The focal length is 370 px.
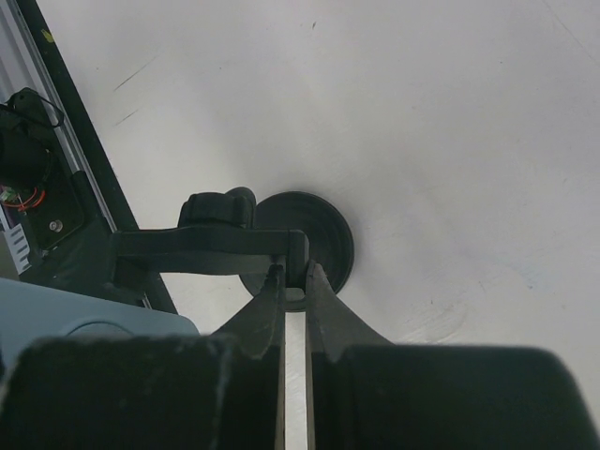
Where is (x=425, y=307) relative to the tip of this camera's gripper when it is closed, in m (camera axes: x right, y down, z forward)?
(0.110, 0.050, 0.170)

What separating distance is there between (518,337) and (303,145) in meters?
0.254

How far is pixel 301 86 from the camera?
0.367m

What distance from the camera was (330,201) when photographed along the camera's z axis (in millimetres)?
349

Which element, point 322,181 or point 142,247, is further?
point 322,181

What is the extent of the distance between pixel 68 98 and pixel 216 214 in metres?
0.411

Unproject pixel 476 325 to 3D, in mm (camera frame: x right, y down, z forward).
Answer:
(149, 81, 308)

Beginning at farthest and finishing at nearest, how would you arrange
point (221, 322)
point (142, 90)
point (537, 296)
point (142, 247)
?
point (142, 90)
point (221, 322)
point (537, 296)
point (142, 247)

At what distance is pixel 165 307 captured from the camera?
1.253ft

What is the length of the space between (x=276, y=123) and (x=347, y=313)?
12.10 inches

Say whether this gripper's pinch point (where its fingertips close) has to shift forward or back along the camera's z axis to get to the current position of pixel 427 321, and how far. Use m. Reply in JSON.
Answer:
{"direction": "forward", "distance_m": 0.168}

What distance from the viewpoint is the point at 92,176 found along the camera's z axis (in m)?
0.422

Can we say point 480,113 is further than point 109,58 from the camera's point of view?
No

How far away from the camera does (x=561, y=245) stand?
0.298m

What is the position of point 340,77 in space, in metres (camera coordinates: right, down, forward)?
(0.039, -0.150, 0.358)

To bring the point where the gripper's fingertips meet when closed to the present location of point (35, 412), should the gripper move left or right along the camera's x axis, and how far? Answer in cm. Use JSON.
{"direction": "left", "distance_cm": 2.1}

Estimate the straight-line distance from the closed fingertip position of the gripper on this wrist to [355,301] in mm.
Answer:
198

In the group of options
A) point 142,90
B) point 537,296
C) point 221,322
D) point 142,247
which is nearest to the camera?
point 142,247

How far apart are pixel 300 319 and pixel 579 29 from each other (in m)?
0.351

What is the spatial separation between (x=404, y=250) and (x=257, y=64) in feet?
0.797

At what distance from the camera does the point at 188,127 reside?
39.5 cm

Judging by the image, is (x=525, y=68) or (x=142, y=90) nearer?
(x=525, y=68)

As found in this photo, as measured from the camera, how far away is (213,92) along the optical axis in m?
0.392

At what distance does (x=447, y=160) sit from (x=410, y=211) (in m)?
0.056

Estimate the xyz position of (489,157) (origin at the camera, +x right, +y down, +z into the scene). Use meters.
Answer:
(0.165, -0.063, 0.318)

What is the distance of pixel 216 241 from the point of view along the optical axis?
0.468 ft

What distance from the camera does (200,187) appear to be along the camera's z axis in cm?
38.5
